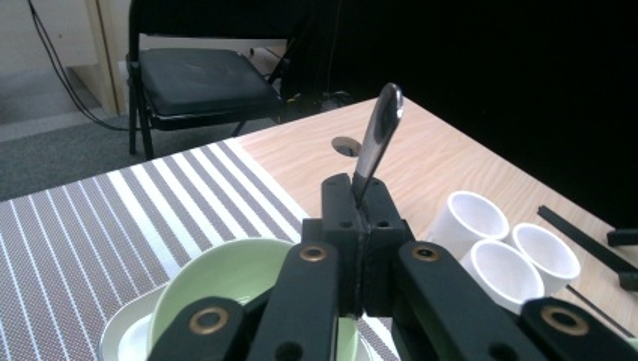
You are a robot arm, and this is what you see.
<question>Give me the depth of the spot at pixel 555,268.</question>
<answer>12.5 in</answer>
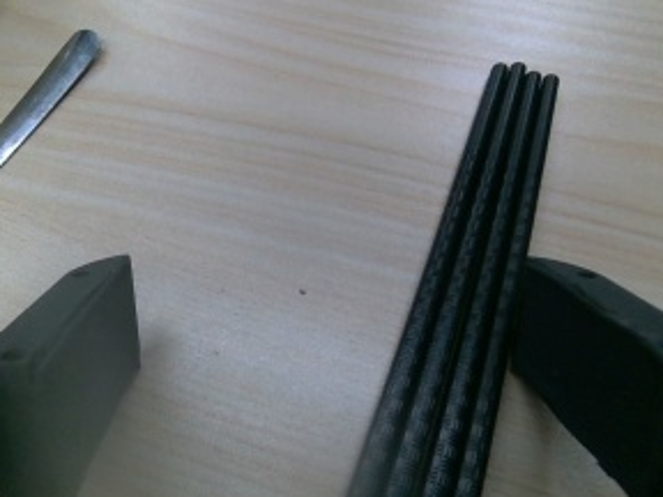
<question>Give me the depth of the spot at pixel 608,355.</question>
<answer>2.8 in</answer>
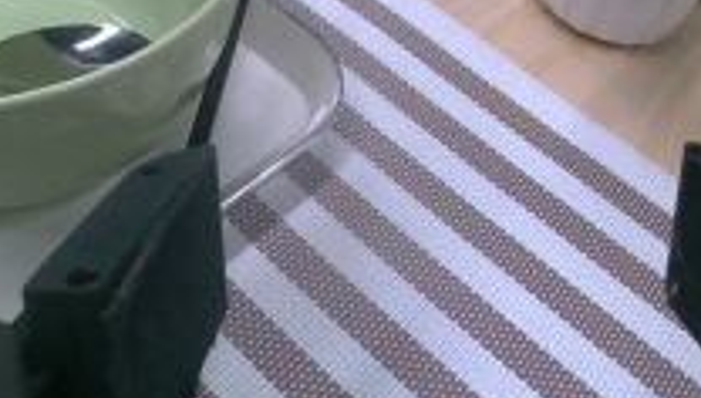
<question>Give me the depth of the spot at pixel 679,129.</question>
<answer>9.8 in</answer>
